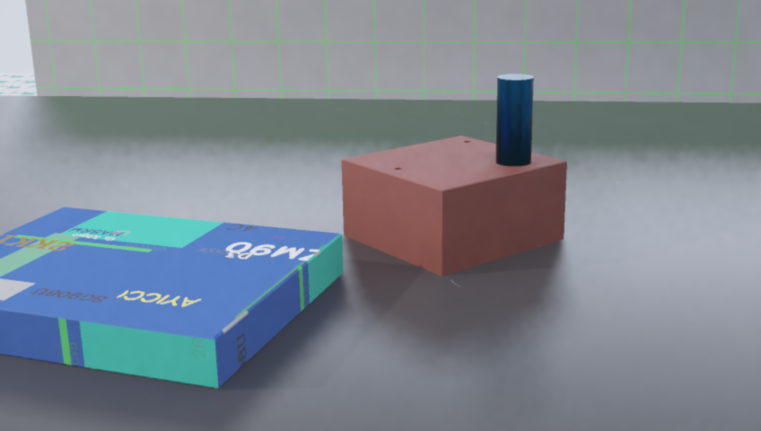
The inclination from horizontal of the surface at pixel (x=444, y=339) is 0°.
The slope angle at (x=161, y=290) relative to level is 0°.
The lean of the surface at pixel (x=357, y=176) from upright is 0°.
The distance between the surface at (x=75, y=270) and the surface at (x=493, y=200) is 19.5 cm.
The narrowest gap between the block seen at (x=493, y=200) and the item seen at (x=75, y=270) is 3.4 cm.
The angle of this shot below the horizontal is 17°.
